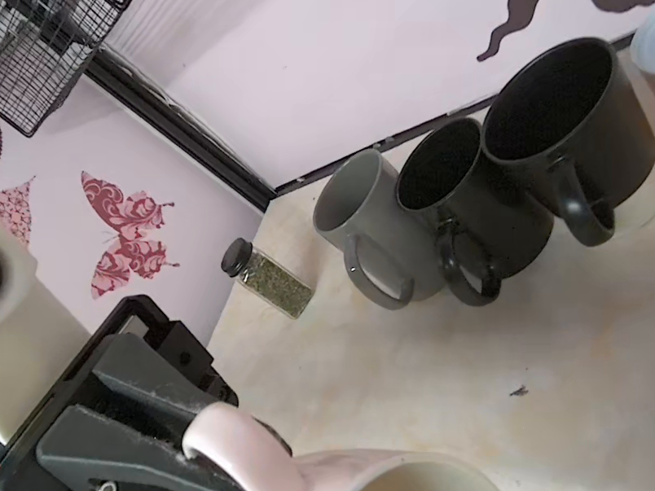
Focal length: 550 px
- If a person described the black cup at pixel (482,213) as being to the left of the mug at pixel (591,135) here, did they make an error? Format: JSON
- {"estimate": "no"}
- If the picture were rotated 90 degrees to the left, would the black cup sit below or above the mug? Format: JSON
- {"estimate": "below"}
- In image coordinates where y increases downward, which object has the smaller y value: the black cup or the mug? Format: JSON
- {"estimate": "the mug"}
